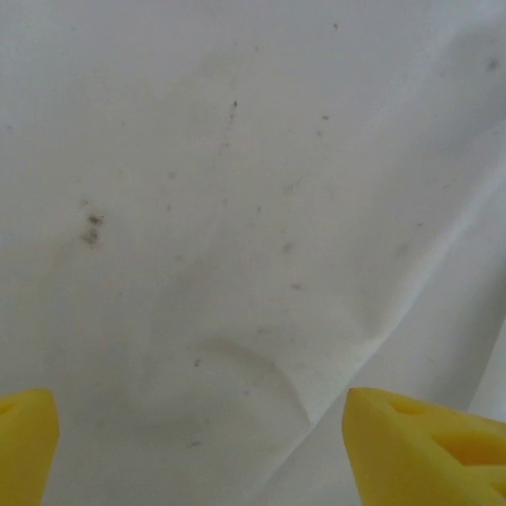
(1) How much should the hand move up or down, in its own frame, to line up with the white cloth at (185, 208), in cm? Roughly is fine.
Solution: up: 3
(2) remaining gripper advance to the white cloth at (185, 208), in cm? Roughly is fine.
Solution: 6
